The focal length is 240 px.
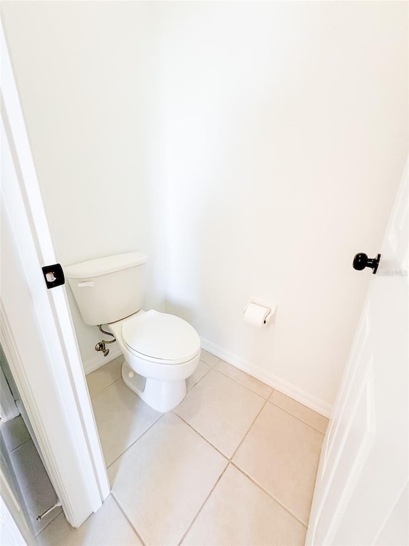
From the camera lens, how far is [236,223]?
1331 millimetres

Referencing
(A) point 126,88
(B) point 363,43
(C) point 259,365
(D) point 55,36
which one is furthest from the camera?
(C) point 259,365

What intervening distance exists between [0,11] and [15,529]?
0.93m

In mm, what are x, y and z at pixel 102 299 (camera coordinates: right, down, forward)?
(-550, 145, 1272)

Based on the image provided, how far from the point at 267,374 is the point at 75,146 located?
1.65 metres

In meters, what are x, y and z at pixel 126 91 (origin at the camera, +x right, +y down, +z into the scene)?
(-0.42, -0.97, 1.26)

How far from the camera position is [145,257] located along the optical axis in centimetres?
140

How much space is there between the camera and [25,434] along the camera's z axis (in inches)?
45.4

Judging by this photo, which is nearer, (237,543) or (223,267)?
(237,543)

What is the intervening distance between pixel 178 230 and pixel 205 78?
831mm

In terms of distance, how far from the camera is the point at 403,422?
296 mm

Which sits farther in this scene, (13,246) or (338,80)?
(338,80)

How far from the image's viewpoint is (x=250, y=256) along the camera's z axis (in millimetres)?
1336

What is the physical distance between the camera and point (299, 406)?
4.46 ft

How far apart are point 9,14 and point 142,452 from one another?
187 centimetres

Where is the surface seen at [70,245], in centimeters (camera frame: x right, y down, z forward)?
(-70, -14, 124)

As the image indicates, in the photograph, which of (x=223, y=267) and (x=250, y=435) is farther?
(x=223, y=267)

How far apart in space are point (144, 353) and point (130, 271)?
1.55 feet

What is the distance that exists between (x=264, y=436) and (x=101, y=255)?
4.29 feet

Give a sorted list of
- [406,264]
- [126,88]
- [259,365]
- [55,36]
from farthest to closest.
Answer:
[259,365] → [126,88] → [55,36] → [406,264]

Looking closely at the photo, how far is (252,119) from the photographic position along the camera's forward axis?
112cm

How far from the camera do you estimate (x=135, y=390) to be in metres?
1.40

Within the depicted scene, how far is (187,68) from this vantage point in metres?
1.25
